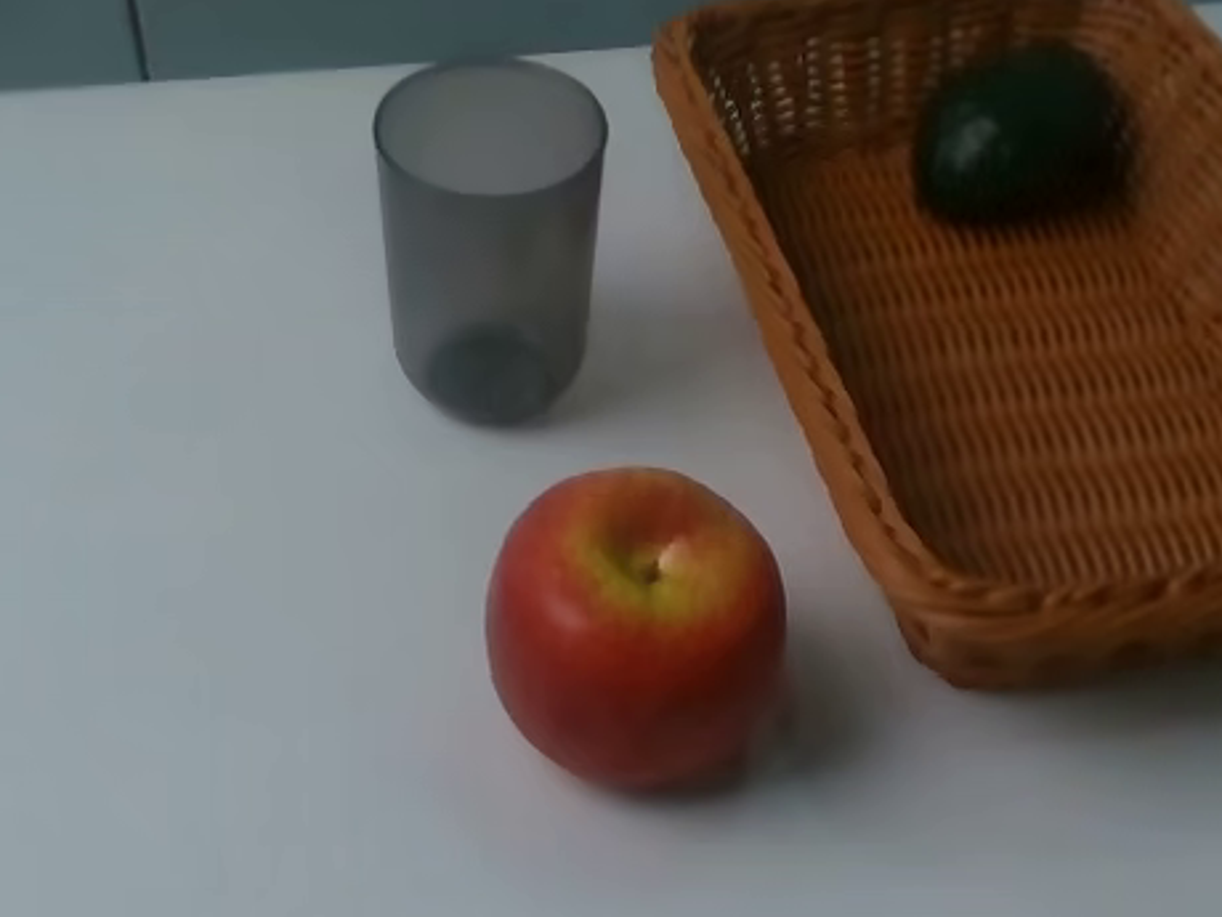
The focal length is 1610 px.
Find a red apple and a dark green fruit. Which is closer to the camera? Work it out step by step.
Red apple: at (636, 631), depth ≈ 38.3 cm
Dark green fruit: at (1021, 128), depth ≈ 54.2 cm
Compare the depths: 38.3 < 54.2
Closer to the camera: red apple
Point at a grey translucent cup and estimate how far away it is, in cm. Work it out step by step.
Position in the image: (490, 243)
Edges: (490, 59), (490, 426)
Span in the image = 426 − 59 = 367 px
Actual span ≈ 10.9 cm
Depth = focal length × actual span / span in the image = 1610 × 10.9 / 367 = 47.8 cm
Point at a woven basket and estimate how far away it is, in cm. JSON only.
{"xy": [1042, 615], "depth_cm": 39.1}
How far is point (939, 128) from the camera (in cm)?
55.2
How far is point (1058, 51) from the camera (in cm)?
56.3
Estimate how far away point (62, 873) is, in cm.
41.2
